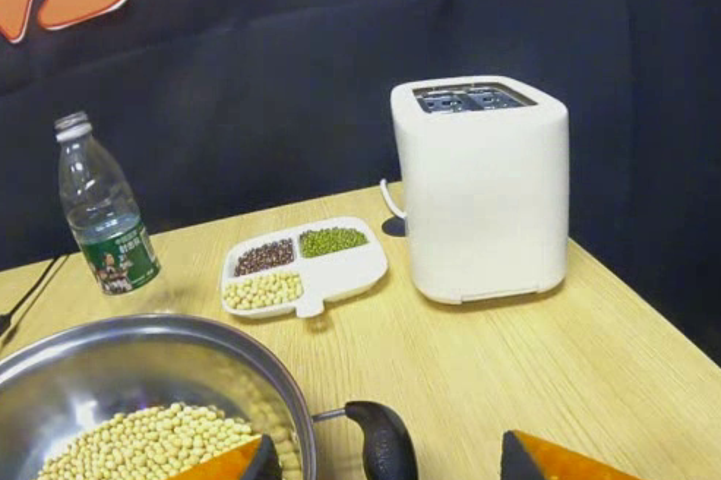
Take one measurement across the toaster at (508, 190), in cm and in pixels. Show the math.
Actual span ≈ 11.9 cm
Edge pixels: (404, 190), (568, 190)
Apparent span = 568 − 404 = 164 px
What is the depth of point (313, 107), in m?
0.696
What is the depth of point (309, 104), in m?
0.692
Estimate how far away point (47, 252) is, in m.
0.668
